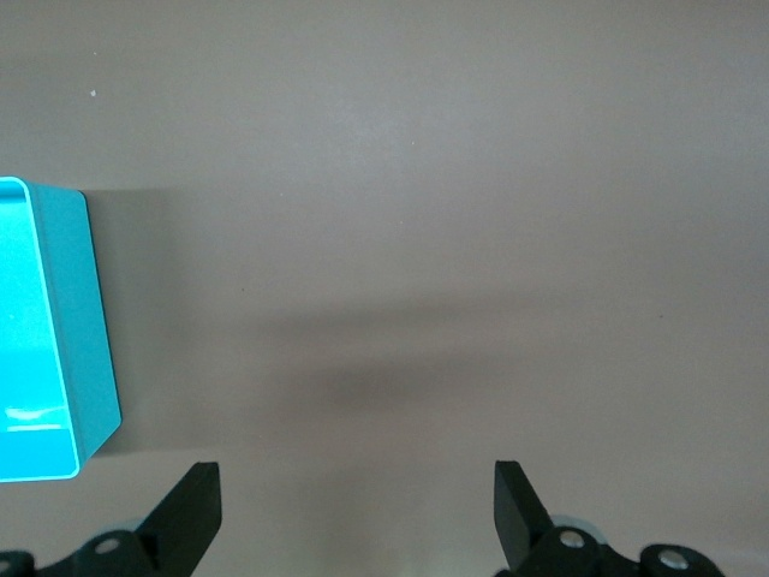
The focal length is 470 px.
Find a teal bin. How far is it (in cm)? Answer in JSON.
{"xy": [41, 387], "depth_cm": 58.3}
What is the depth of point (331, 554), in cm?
64.3
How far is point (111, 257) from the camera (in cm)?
55.3
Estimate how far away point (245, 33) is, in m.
0.502
